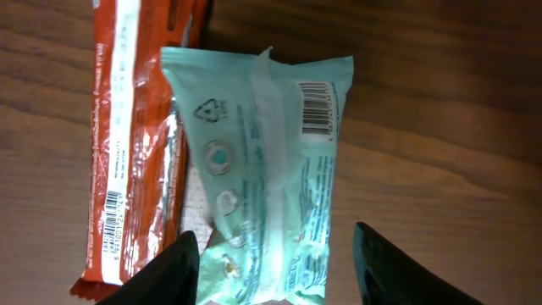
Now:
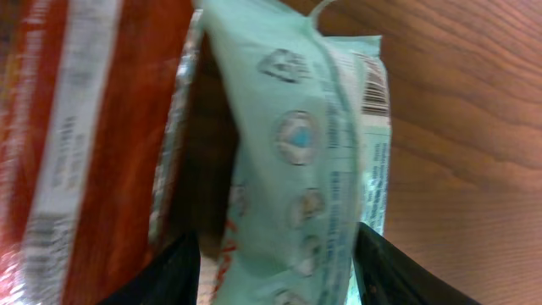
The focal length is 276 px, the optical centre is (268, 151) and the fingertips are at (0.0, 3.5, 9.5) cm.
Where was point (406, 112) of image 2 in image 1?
[397, 121]
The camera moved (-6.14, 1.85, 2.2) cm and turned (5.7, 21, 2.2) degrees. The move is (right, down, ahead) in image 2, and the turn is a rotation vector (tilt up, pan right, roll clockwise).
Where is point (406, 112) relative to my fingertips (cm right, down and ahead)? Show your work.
In image 1: (397, 121)
Lens distortion: small
Corrected for the turn = (397, 121) rotated by (-5.7, -21, -2.2) degrees = (287, 148)
Parallax in x = 287 - 406 = -119 px
Pixels from centre = 287 - 268 = 19 px
Depth = (focal length * move right - pixels from centre * move ahead) / parallax = (276 * (-6.14) - 19 * 2.2) / (-119) = (-1694.64 - 41.8) / (-119) = -1736.44 / (-119) = 14.6 cm
Right of the camera = (x - centre x) * depth / focal length = (406 - 268) * 14.6 / 276 = 7.3 cm
Down from the camera = (y - centre y) * depth / focal length = (112 - 151) * 14.6 / 276 = -2.1 cm
Offset = (right, down, depth) - fingertips = (7.3, -2.1, 14.6) - (0.0, 3.5, 9.5) = (7.3, -5.6, 5.1) cm
Would closing now pinch that exact spot? no
